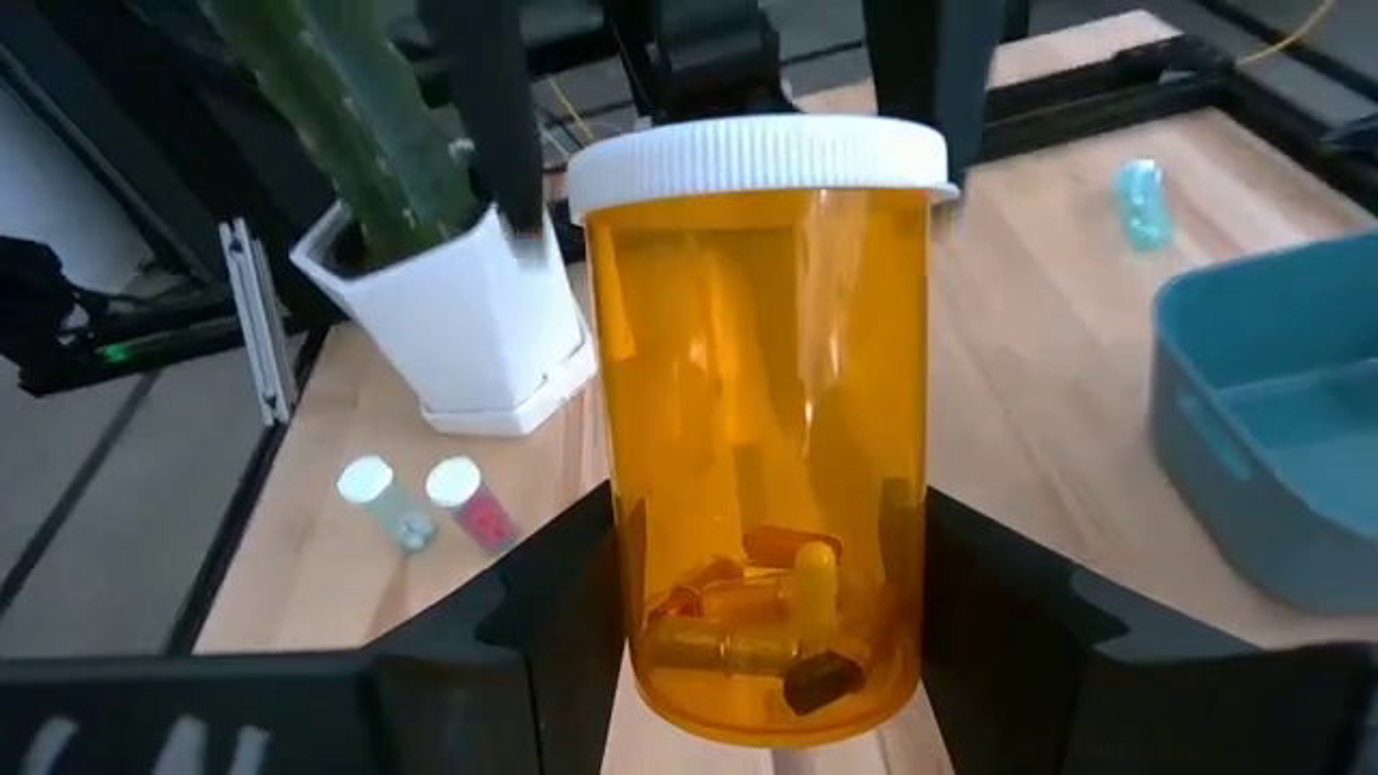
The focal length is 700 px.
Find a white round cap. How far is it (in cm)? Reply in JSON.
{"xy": [748, 151], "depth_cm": 7.1}
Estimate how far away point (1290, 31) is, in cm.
214.0
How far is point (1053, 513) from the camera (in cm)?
33.3
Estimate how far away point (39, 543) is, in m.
1.739
